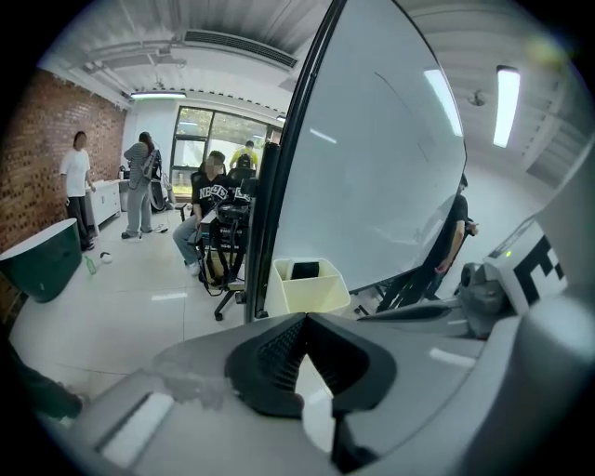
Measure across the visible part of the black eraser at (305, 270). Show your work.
Actual size ≈ 5.1 cm
Endpoints: (292, 271), (319, 269)
Size in the image = √((319 - 292)² + (271 - 269)²) = 27 px
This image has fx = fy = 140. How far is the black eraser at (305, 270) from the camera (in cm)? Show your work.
Distance = focal length × actual size / size in the image = 140 × 5.1 / 27 = 26.4 cm
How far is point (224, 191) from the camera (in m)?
0.821
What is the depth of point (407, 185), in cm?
31.0
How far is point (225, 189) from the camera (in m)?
0.848
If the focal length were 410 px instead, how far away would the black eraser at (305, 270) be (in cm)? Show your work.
Distance = focal length × actual size / size in the image = 410 × 5.1 / 27 = 77.4 cm
